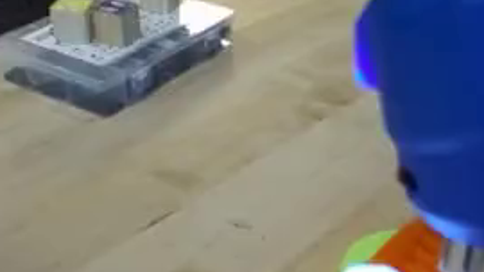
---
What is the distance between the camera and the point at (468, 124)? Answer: Roughly 8.8 centimetres
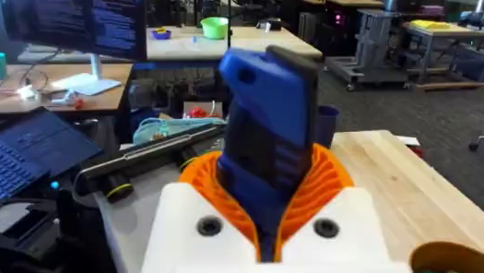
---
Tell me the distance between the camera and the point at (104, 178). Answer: Roughly 43.9 centimetres
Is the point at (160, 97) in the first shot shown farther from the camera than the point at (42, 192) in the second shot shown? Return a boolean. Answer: False
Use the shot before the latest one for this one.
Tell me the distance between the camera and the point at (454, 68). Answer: Roughly 8.6 centimetres
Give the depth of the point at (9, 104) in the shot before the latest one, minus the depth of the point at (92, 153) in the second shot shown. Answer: -31.3 centimetres
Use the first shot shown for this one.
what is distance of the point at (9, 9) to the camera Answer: Roughly 257.9 centimetres
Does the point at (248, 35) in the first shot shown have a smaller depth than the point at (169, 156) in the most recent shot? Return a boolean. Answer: False
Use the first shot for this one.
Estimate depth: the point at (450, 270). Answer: Roughly 10.7 centimetres
